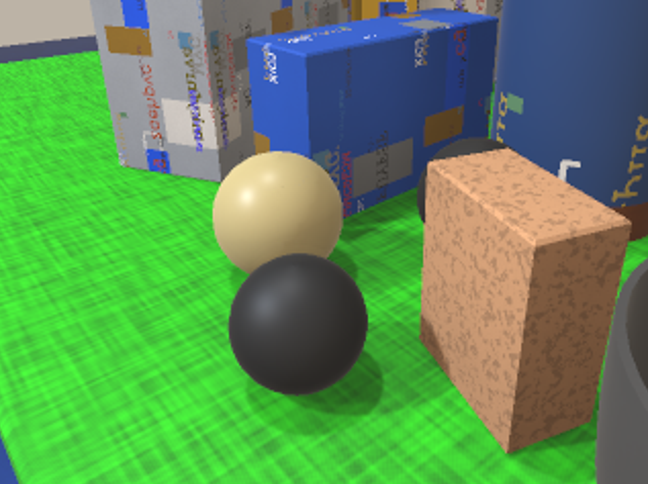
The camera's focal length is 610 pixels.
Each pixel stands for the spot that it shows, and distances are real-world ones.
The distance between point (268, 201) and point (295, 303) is 4.5cm.
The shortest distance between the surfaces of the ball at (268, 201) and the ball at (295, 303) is 1.4cm.
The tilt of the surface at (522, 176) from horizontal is 0°.
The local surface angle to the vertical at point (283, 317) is 41°.
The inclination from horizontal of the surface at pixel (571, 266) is 90°.
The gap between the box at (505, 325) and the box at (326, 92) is 6.8cm.
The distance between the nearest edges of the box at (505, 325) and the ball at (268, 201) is 3.5cm.
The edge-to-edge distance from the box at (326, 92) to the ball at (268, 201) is 0.5cm.
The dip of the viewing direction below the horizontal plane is 30°.
